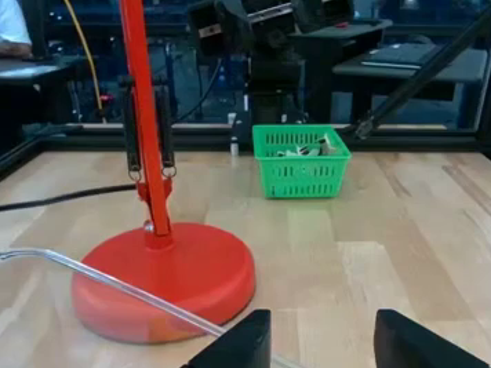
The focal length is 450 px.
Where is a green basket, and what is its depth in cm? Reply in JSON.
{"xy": [301, 177], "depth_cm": 54.6}
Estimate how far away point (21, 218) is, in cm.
50.9
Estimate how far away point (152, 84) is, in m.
0.304
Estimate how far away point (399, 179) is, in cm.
63.5
